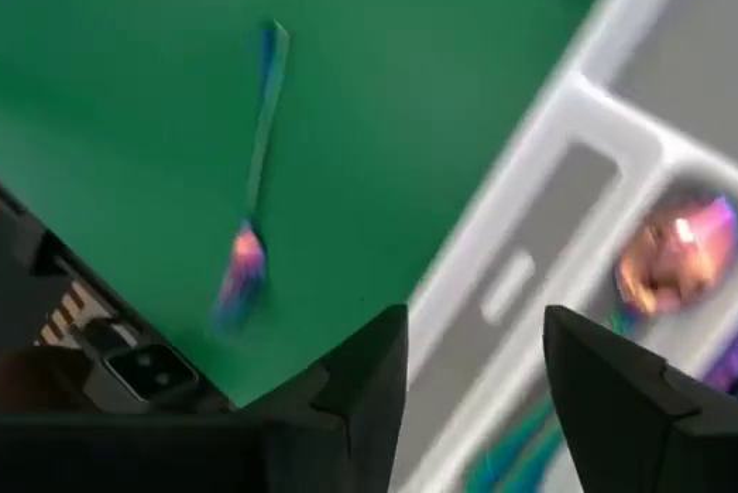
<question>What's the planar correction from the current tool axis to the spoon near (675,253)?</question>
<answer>Move the gripper 10.0 cm right and 2.3 cm down.</answer>
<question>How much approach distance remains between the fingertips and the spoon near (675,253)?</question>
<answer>Roughly 9.7 cm ahead of the tips.</answer>
